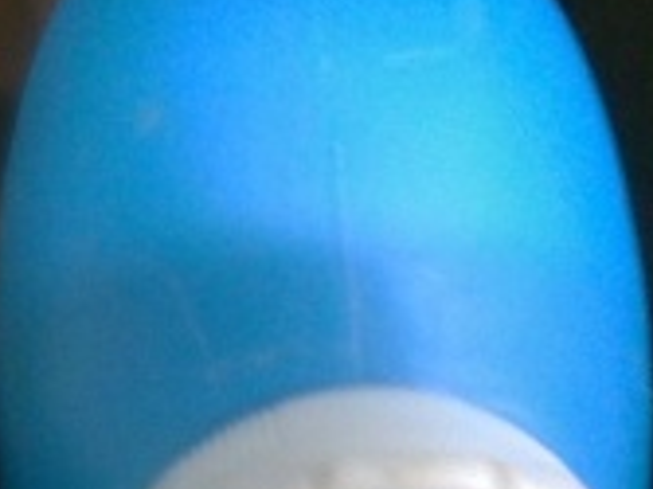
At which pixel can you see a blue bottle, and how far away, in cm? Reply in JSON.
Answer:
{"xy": [330, 252], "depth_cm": 6.7}

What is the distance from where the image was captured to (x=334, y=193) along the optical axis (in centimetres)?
6.8

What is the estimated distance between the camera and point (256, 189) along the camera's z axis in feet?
0.22

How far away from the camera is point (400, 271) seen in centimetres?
6.8

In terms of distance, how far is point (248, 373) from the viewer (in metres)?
0.07
